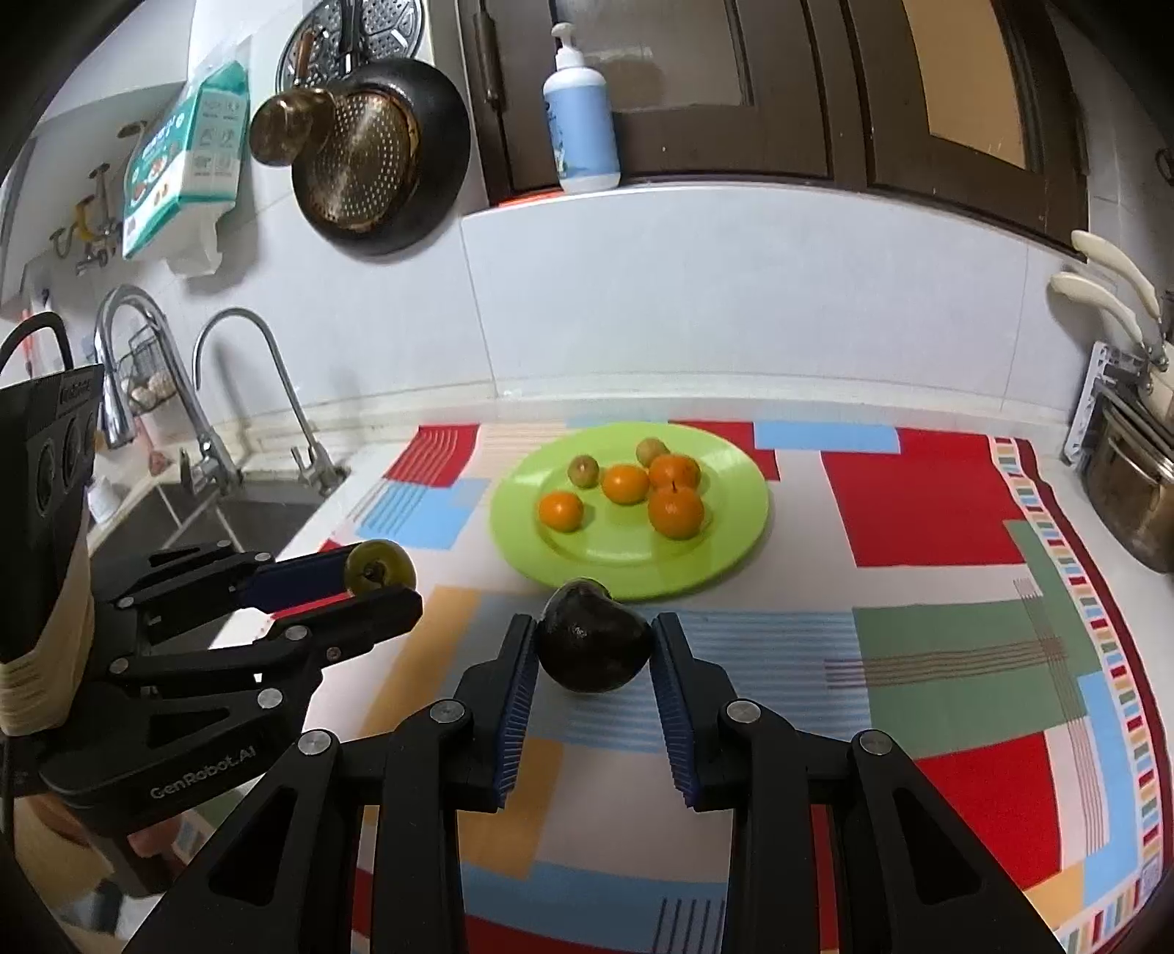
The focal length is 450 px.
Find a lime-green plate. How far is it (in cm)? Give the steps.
Position in the image: (617, 548)
Endpoints: (491, 511), (767, 511)
Apparent span = 767 - 491 = 276 px
Physical span ≈ 21.4 cm
Depth = focal length · physical span / apparent span = 450 · 21.4 / 276 = 34.9 cm
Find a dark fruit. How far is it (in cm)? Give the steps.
Position in the image: (593, 643)
Endpoints: (545, 607), (634, 676)
Apparent span = √((634 - 545)² + (676 - 607)²) = 113 px
Physical span ≈ 2.9 cm
Depth = focal length · physical span / apparent span = 450 · 2.9 / 113 = 11.5 cm
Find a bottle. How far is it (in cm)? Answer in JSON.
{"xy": [580, 170], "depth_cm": 32.9}
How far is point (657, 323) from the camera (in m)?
0.404
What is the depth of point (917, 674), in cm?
20.7
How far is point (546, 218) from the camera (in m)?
0.356
